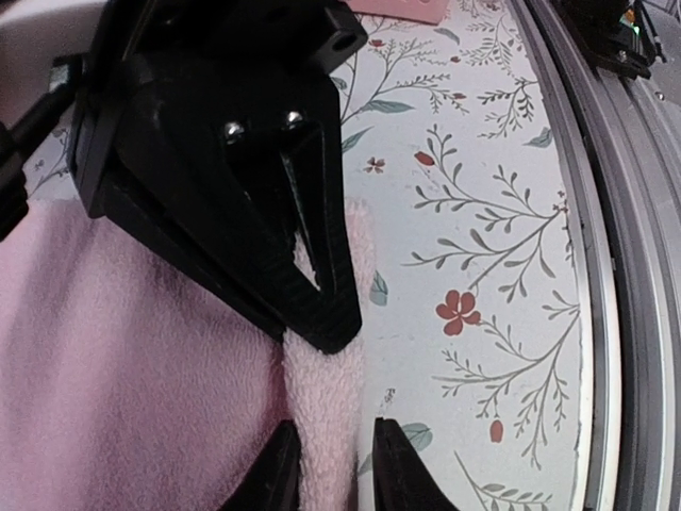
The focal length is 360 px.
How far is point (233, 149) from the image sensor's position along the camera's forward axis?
8.2 cm

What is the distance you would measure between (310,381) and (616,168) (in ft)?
0.691

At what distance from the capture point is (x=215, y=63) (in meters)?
0.074

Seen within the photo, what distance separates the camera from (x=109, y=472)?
9.7cm

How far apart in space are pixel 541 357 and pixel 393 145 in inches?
4.83

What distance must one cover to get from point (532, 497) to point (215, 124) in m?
0.156

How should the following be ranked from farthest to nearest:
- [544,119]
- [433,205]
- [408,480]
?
[544,119], [433,205], [408,480]

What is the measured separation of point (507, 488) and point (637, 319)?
4.24 inches

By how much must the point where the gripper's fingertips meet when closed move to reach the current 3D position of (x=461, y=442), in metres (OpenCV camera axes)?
(0.044, 0.017, 0.019)

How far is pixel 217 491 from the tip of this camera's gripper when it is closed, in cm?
4.8

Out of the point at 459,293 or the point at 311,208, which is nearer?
the point at 311,208

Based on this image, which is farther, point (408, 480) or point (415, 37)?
point (415, 37)

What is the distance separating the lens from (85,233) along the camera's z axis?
14.5cm

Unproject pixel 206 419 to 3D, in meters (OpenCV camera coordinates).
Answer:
(-0.044, 0.057, 0.108)

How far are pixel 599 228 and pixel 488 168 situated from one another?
0.078 meters

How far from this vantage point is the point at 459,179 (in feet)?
0.550

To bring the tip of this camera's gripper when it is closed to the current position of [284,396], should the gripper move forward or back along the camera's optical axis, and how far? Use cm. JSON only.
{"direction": "forward", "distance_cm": 1.9}

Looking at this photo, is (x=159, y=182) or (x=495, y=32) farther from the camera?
(x=495, y=32)

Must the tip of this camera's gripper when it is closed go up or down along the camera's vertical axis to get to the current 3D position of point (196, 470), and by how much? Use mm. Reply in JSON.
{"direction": "down", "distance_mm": 22}

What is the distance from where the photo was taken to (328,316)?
0.096 metres

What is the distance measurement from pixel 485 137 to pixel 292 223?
0.431 feet

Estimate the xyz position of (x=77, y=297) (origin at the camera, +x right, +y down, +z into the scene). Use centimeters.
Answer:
(-11.5, 2.1, 13.1)

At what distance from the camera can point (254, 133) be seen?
0.081 meters

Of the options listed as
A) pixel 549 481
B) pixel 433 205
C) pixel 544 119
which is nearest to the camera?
pixel 549 481

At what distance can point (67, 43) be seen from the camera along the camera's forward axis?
59mm

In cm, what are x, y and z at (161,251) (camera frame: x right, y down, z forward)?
(-4.9, 0.0, 9.3)

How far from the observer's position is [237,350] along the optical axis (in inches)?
4.72
